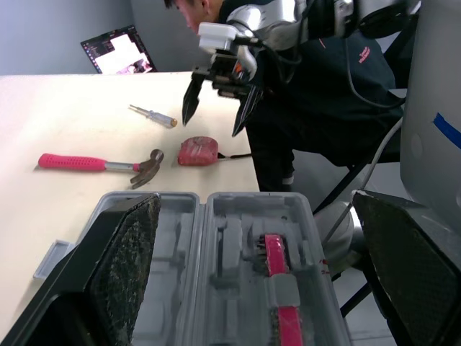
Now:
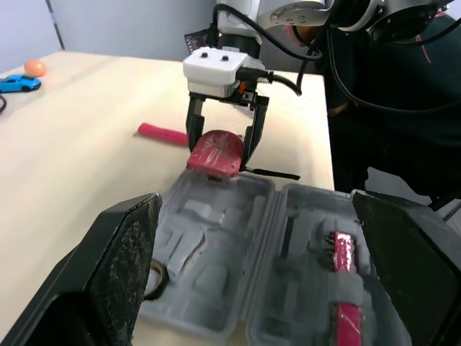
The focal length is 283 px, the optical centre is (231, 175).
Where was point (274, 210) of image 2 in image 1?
[202, 226]
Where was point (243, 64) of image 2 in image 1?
moved
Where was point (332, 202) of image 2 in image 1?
[257, 204]
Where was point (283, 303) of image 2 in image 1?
[225, 324]
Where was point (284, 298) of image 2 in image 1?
[226, 318]
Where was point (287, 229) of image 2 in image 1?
[218, 243]
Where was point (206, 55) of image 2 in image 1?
moved
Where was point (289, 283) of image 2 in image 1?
[229, 300]
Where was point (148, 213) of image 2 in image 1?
on the gripper
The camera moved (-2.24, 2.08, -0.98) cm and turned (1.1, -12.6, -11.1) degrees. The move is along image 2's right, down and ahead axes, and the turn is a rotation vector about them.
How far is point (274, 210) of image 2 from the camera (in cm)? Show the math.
Same point in image 1: (202, 226)
Lens distortion: small
Corrected for the turn = (202, 226) rotated by (-1.1, 12.6, 11.1) degrees = (254, 231)
Parallax in y = 231 - 210 = 21 px
Pixels from centre = 231 - 175 = 56 px
Depth = (focal length * move down - pixels from centre * move ahead) / parallax = (283 * 2.08 - 56 * (-0.98)) / 21 = (588.64 - (-54.88)) / 21 = 643.52 / 21 = 30.6 cm
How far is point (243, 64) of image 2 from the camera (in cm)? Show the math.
Same point in image 1: it moved, so can't triangulate
Depth by eye ~ 25.4 cm
